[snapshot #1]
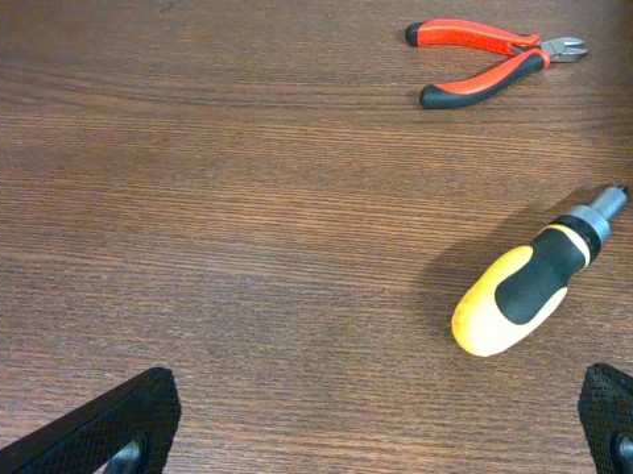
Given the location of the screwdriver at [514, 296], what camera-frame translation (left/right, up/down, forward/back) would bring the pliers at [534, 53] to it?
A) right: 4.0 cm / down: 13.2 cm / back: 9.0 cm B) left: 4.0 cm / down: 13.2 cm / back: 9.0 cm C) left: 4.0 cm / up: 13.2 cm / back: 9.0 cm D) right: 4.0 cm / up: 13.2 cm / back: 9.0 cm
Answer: B) left: 4.0 cm / down: 13.2 cm / back: 9.0 cm
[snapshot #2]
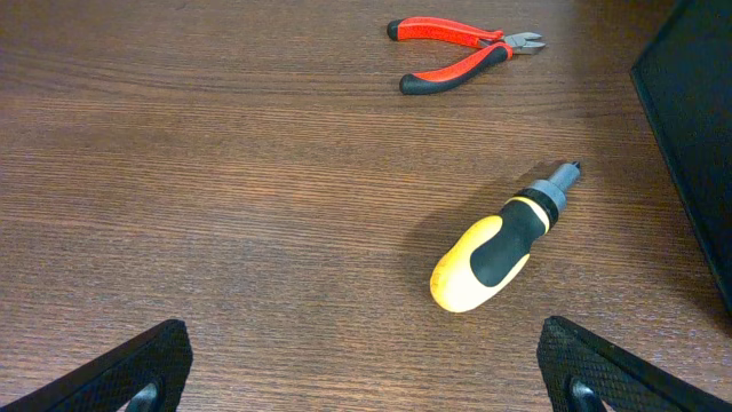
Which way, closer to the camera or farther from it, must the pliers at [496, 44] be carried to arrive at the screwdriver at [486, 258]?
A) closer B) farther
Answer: A) closer
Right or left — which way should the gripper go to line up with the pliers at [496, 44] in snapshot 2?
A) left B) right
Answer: B) right
